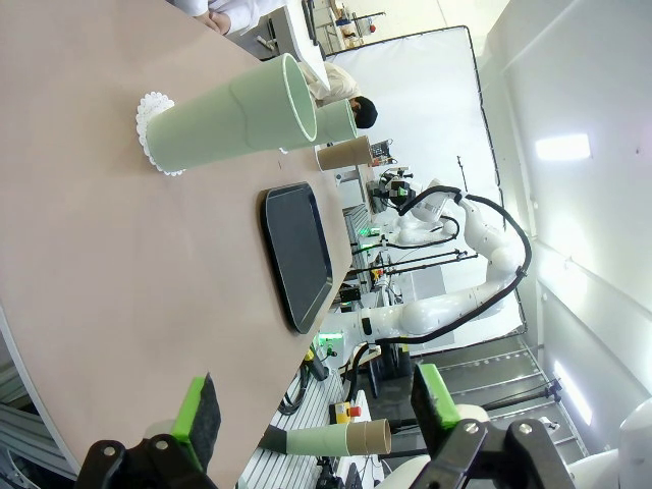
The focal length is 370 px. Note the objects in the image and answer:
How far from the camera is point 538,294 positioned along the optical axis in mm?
4015

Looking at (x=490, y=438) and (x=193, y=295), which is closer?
(x=490, y=438)

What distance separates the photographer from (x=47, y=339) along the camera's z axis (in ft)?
0.616

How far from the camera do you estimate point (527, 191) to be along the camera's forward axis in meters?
3.773

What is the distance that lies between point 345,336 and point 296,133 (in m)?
0.928

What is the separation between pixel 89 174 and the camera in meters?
0.251

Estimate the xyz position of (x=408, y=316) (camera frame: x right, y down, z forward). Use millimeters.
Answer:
(268, 193, 1086)

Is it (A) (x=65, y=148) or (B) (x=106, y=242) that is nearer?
(A) (x=65, y=148)

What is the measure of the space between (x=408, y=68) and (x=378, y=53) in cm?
32.8

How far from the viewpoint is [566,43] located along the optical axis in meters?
2.265

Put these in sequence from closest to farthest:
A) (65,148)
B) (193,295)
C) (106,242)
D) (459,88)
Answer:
1. (65,148)
2. (106,242)
3. (193,295)
4. (459,88)

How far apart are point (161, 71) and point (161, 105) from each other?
0.049 metres

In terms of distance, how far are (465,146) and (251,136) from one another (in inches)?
138.41

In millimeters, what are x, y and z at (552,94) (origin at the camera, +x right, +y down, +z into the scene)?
(2185, -1481, 2762)

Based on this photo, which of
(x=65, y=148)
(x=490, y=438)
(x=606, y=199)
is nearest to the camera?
(x=490, y=438)

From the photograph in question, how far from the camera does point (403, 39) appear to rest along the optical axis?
3.206 meters

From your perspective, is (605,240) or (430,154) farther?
(430,154)

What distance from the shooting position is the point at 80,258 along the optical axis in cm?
23.2

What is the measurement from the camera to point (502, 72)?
11.798 feet

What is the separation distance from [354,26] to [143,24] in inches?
171.39

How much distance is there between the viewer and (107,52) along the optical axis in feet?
0.910

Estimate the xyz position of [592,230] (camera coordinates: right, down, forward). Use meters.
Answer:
(2.427, -0.192, 2.662)

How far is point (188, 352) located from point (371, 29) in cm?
454.3
